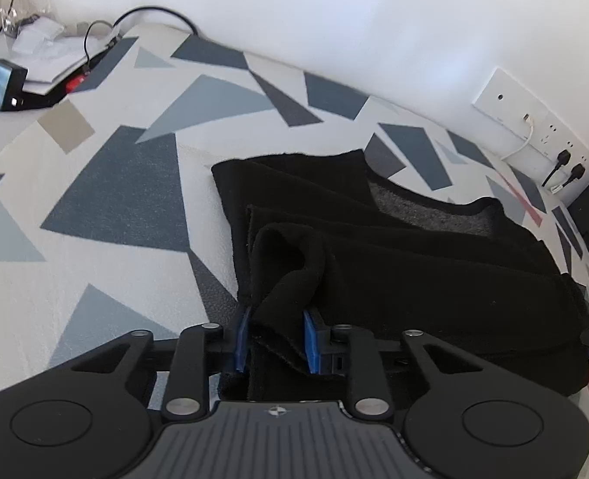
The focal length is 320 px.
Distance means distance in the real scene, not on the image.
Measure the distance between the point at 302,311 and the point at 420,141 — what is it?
37.5 centimetres

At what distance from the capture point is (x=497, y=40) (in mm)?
372

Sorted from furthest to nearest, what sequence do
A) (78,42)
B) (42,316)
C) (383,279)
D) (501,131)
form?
1. (501,131)
2. (78,42)
3. (383,279)
4. (42,316)

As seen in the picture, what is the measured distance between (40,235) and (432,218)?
0.339 metres

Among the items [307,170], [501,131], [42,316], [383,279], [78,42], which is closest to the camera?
[42,316]

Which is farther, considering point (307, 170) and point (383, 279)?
point (307, 170)

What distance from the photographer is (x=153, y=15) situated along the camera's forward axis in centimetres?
37.0

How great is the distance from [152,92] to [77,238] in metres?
0.199

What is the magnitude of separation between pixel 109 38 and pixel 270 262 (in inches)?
16.36

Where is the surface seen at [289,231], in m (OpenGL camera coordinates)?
(-0.003, 0.005, -0.179)

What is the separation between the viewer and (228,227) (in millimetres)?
228

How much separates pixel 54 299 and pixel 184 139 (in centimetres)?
17.9

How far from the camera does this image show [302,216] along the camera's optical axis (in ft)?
0.721

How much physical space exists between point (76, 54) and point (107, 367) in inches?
17.54

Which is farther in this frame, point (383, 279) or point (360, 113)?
point (360, 113)

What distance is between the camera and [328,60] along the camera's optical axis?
440 mm

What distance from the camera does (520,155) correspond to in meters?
0.543

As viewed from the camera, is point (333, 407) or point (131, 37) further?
point (131, 37)

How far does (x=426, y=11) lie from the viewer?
1.184ft

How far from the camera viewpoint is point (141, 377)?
0.074 metres

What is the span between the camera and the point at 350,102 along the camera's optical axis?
420 millimetres

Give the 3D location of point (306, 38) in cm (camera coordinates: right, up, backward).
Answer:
(2.1, 29.4, -41.4)

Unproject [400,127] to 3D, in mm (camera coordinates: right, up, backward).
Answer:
(155, 161, -434)
